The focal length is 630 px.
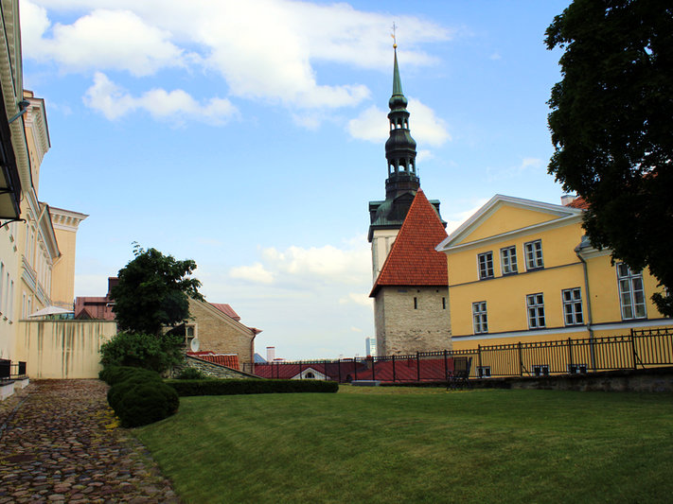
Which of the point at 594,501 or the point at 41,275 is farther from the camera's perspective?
the point at 41,275

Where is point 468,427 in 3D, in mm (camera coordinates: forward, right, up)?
(8332, 1743, -2332)

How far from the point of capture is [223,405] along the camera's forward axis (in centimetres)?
1558

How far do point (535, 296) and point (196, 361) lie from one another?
17.5 m

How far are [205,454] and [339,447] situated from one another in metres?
2.59

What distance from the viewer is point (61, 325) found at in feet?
93.1

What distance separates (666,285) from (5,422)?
12.5 m

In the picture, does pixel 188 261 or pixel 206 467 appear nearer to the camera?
pixel 206 467

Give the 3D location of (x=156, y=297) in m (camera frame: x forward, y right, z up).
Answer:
(30.97, -8.89, -2.24)

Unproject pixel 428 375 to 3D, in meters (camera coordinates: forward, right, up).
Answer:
(32.72, 4.78, -6.45)

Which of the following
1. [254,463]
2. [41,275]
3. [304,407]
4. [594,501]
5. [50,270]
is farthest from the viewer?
[50,270]

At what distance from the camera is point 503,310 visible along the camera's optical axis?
30274mm

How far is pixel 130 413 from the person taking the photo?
13.1m

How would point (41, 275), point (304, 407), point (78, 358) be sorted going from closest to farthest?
point (304, 407) → point (78, 358) → point (41, 275)

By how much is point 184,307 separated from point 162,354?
5.18 meters

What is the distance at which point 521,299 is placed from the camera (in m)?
29.4

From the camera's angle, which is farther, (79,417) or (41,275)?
(41,275)

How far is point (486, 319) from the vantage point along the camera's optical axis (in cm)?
3135

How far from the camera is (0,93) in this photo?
11863 millimetres

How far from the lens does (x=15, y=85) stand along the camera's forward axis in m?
20.4

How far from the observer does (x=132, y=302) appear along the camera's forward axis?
31.1 meters

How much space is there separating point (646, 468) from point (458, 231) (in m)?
27.1

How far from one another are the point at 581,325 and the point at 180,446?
2059 cm
